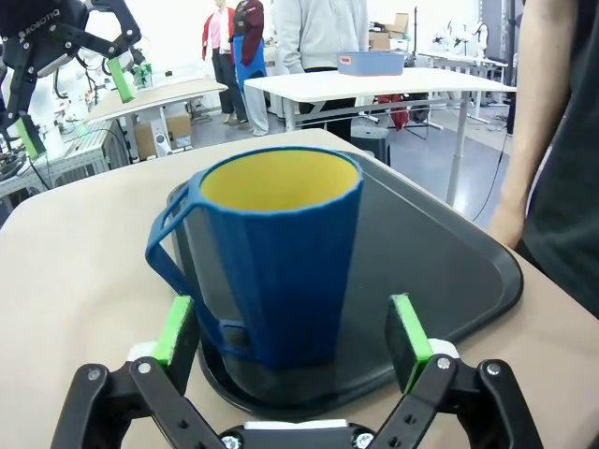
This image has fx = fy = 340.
d(the spot at (523, 302), the mug at (281, 253)) (cm): 21.8
d(the spot at (177, 420), the spot at (289, 394)) (cm): 12.6
d(the spot at (388, 189), the spot at (551, 204)) (cm): 20.1
d(the spot at (506, 181), the spot at (484, 246)) (cm): 18.8
the mug at (281, 253) depth (from camera) (cm): 14.0
more distant: the spot at (289, 394) or the spot at (177, 420): spot at (289, 394)
estimated depth of the spot at (551, 204) (cm): 31.1
depth excess of the spot at (388, 189) over the spot at (523, 302) (cm): 16.6
